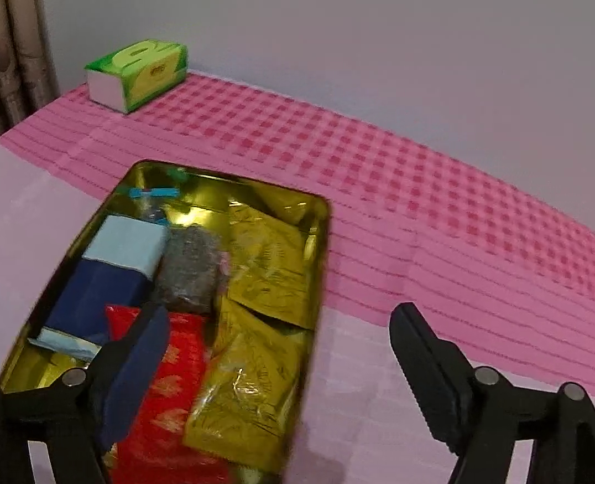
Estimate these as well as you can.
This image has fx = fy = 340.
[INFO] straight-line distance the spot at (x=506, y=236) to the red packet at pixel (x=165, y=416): 39.1 cm.
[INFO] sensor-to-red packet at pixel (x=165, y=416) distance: 14.7 cm.
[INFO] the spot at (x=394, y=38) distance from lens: 36.7 cm.
